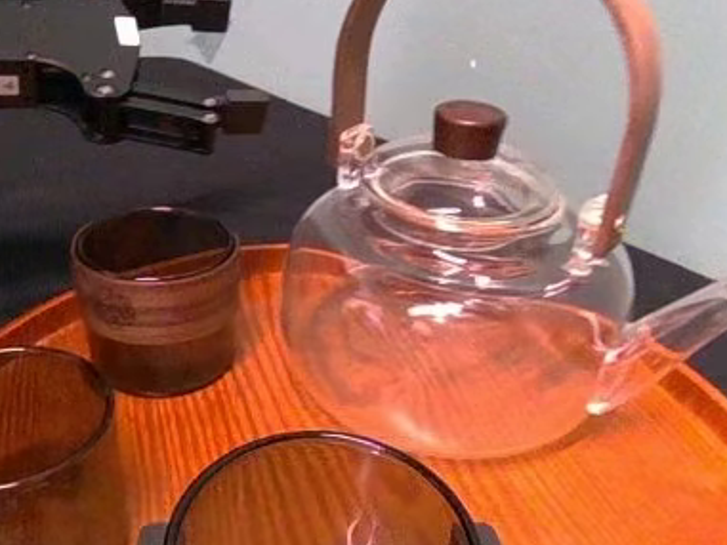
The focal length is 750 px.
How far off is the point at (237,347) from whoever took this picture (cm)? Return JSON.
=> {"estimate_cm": 35.0}
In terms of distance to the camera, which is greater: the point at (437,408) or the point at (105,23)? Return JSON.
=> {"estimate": "point at (105,23)"}
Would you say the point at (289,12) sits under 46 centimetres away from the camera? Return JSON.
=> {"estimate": false}
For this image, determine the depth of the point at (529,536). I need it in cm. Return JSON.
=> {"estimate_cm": 26.2}
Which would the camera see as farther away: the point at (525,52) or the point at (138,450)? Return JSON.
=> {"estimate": "point at (525,52)"}
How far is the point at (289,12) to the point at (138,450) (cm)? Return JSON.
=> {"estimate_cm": 50.2}
